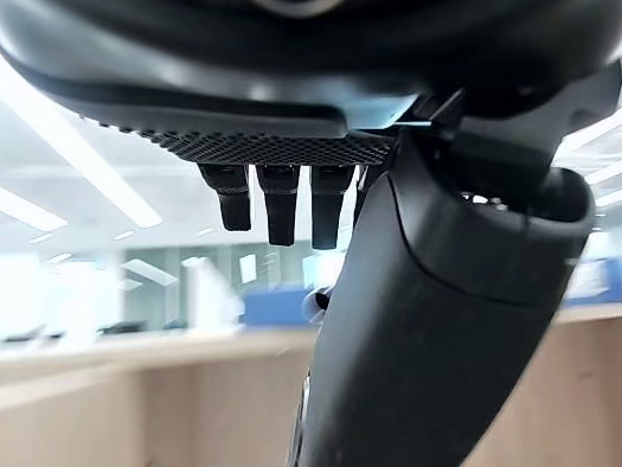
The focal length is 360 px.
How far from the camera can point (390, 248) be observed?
6.1cm

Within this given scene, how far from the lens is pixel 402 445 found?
0.072 metres

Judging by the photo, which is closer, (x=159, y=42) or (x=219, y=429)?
(x=159, y=42)

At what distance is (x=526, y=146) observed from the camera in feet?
0.182

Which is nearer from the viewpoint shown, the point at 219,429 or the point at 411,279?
the point at 411,279

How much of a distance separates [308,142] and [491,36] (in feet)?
0.131

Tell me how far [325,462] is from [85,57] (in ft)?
0.286

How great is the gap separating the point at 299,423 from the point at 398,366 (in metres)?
0.047

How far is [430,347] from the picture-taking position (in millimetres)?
62

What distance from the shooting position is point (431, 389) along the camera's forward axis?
6.5cm

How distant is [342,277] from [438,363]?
2.5 centimetres

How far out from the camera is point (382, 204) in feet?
0.213

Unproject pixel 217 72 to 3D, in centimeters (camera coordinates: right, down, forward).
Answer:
(-1.4, -2.4, 5.3)

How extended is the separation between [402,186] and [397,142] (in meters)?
0.012

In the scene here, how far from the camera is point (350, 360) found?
7.0 cm

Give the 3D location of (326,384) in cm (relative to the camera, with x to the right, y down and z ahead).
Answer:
(0.3, 3.3, 7.8)

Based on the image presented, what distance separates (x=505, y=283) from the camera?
5.6 cm

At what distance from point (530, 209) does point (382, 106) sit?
1.16 inches

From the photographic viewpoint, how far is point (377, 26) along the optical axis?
0.048 metres

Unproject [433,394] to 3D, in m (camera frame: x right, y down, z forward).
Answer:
(0.022, 0.029, 0.065)
